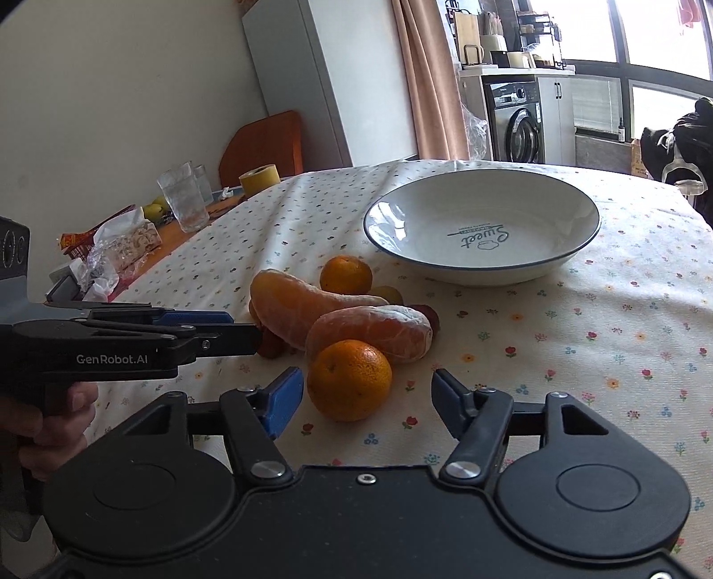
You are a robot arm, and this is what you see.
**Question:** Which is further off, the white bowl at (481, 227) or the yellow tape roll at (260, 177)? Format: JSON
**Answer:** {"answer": "yellow tape roll"}

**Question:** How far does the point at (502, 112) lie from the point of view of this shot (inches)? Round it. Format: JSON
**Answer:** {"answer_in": 57}

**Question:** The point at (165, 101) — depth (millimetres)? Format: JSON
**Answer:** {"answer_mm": 1009}

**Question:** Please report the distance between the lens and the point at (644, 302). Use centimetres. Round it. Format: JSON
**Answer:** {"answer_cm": 17}

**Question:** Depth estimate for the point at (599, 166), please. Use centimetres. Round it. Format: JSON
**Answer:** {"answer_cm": 200}

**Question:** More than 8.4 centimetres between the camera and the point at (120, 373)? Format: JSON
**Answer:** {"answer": true}

